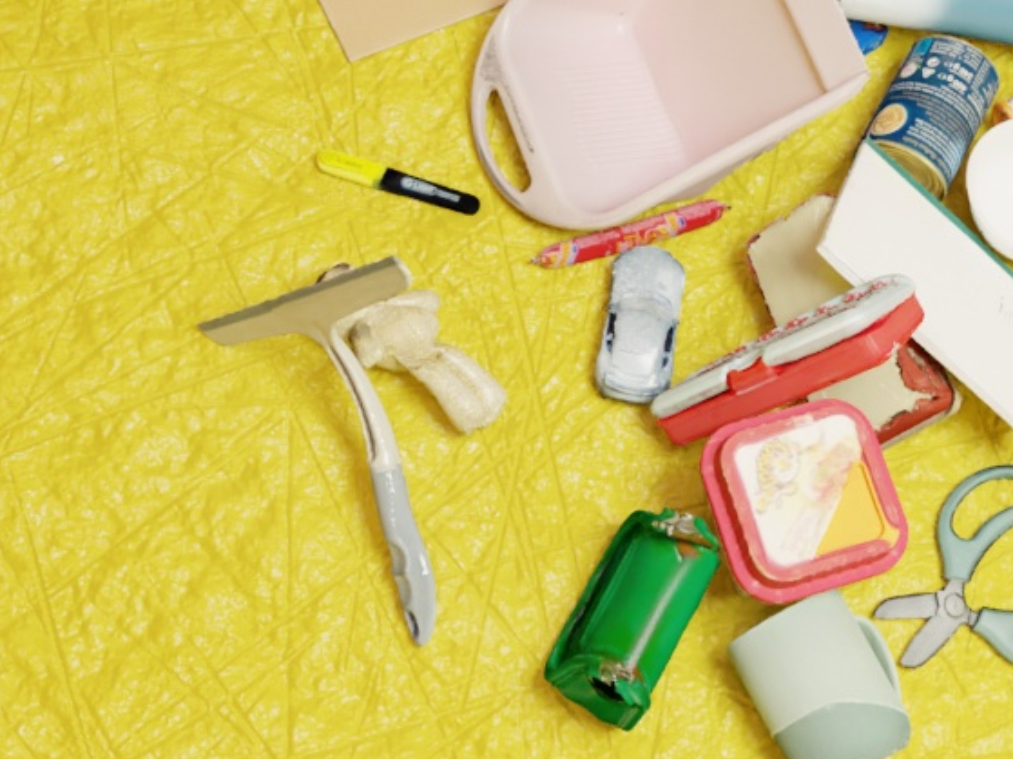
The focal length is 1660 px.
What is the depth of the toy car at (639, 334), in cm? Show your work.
Opposite edges: (656, 245), (627, 402)
Real size ~ 11.3 cm
Size in the image = sqrt((656 - 627)**2 + (402 - 245)**2) = 160 px
Distance from the camera = focal length * real size / size in the image = 1660 * 11.3 / 160 = 117.2 cm
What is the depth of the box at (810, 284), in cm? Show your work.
Opposite edges: (775, 220), (912, 434)
Real size ~ 17.5 cm
Size in the image = sqrt((912 - 775)**2 + (434 - 220)**2) = 254 px
Distance from the camera = focal length * real size / size in the image = 1660 * 17.5 / 254 = 114.4 cm
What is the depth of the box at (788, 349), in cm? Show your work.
Opposite edges: (662, 429), (918, 301)
Real size ~ 18.7 cm
Size in the image = sqrt((918 - 662)**2 + (429 - 301)**2) = 286 px
Distance from the camera = focal length * real size / size in the image = 1660 * 18.7 / 286 = 108.5 cm
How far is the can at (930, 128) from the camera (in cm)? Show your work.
Opposite edges: (969, 42), (906, 171)
Real size ~ 10.7 cm
Size in the image = sqrt((969 - 906)**2 + (171 - 42)**2) = 144 px
Distance from the camera = focal length * real size / size in the image = 1660 * 10.7 / 144 = 123.3 cm
